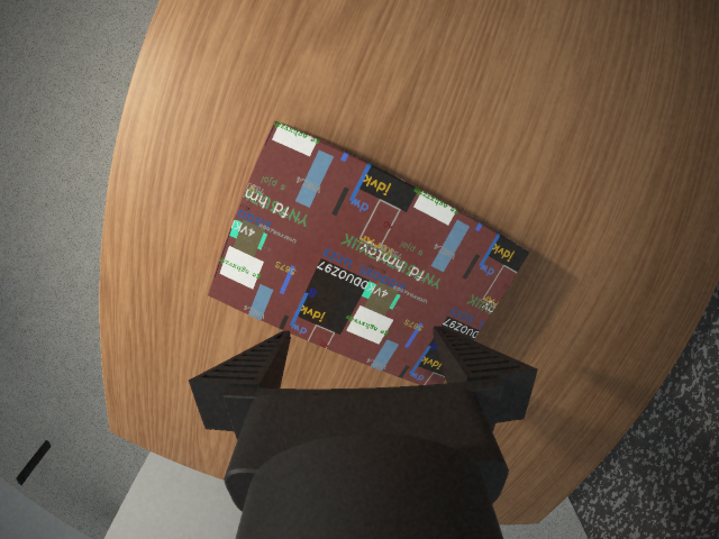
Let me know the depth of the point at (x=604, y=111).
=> About 20.2 centimetres.
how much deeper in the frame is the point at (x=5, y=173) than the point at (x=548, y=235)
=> About 83.0 centimetres.
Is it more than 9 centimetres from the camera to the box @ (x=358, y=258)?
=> Yes.
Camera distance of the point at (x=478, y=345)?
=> About 14.4 centimetres.
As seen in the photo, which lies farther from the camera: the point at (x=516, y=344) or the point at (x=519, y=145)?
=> The point at (x=516, y=344).
